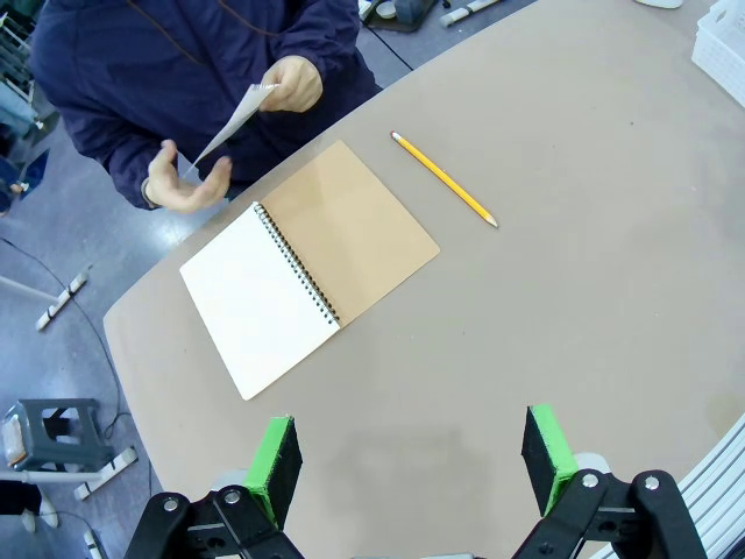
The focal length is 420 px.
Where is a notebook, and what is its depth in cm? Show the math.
Location: (314, 253)
Opposite edges: (209, 334), (390, 193)
Size in the image = sqrt((390 - 209)^2 + (334 - 193)^2) = 229 px
Actual size ≈ 28.1 cm
Depth = focal length * actual size / size in the image = 420 * 28.1 / 229 = 51.5 cm
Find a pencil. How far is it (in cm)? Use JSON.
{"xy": [404, 142], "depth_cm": 49.5}
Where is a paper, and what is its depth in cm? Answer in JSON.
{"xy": [264, 320], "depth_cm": 48.2}
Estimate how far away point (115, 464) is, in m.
1.431
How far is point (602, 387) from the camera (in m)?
0.367
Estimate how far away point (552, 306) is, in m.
0.403
